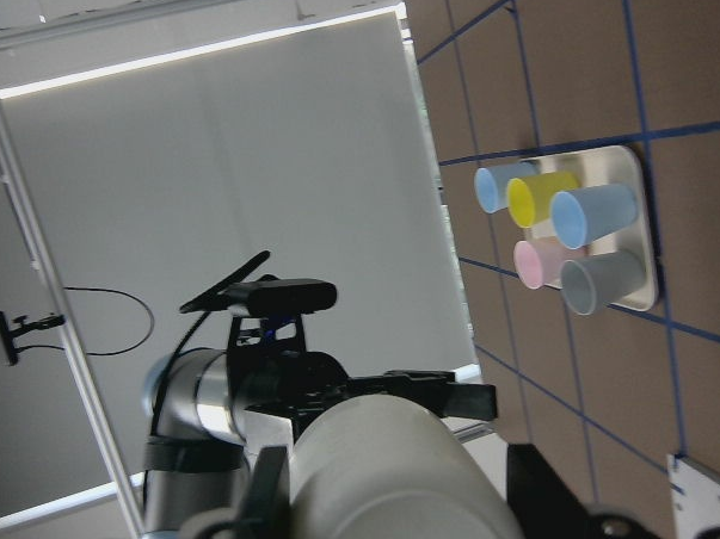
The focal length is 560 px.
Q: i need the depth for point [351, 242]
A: 2.53 metres.
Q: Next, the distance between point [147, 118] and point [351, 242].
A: 1.01 metres.
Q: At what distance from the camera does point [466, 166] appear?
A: 1.18 metres.
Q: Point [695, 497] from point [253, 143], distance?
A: 2.06 metres.
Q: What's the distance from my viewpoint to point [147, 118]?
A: 2.29 metres.
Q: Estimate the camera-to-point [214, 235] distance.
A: 2.41 metres.
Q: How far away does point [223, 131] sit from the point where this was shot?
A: 2.36 metres.
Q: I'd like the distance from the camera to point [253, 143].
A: 2.39 metres.
